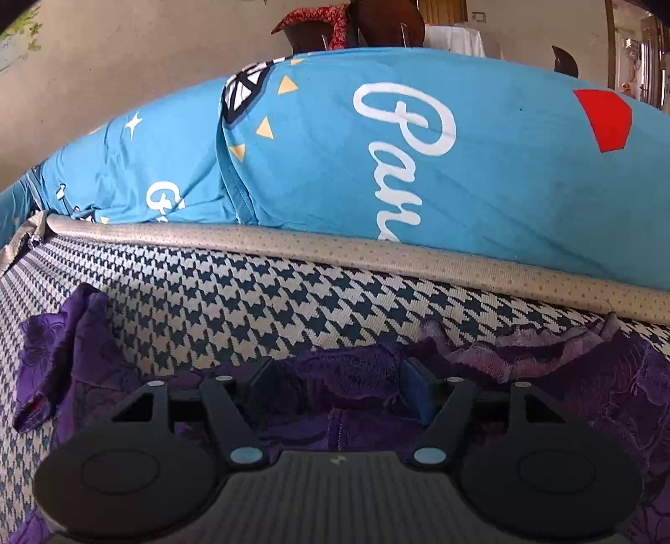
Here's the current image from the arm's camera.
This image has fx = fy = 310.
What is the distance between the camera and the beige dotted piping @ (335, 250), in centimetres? 25.1 cm
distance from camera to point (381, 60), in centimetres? 19.9 cm
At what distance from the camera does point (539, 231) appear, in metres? 0.201 m
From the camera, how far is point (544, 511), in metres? 0.034 m
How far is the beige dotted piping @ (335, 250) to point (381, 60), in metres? 0.165 m
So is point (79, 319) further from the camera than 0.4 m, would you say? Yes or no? No
